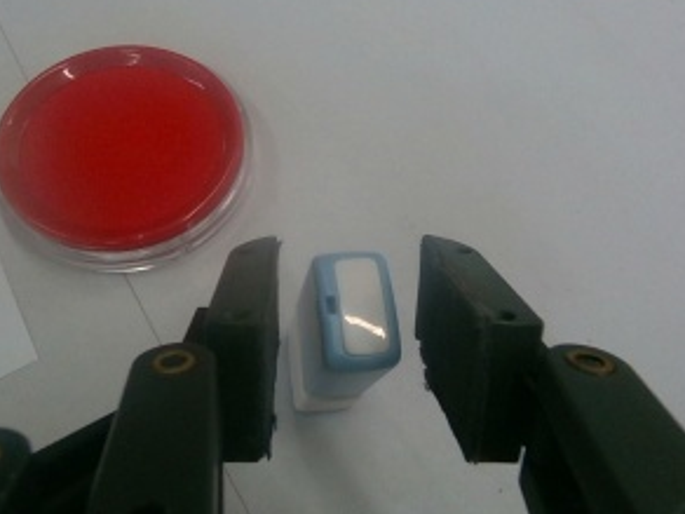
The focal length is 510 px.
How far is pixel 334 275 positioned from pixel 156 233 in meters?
0.071

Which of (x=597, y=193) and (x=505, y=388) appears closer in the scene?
(x=505, y=388)

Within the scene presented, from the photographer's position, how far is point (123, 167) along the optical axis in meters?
0.151

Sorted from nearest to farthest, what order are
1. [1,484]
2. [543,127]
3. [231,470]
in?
[1,484], [231,470], [543,127]

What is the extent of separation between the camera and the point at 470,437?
0.080m

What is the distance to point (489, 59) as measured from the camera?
205 mm

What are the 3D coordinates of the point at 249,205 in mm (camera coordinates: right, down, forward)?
(-31, -17, 165)

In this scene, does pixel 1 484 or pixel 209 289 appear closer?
pixel 1 484

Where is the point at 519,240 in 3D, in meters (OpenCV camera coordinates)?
(0.058, -0.006, 0.173)

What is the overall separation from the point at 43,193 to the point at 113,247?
0.029 meters

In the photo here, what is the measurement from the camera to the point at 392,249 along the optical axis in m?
0.166

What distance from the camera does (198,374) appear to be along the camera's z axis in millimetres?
66

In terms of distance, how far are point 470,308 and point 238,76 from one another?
0.471ft

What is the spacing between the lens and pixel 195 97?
0.537 ft

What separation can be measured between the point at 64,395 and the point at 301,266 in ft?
0.253

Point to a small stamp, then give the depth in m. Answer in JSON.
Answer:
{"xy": [346, 327], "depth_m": 0.091}

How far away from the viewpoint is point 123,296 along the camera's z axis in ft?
0.486

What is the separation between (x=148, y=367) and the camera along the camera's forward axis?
6.7cm
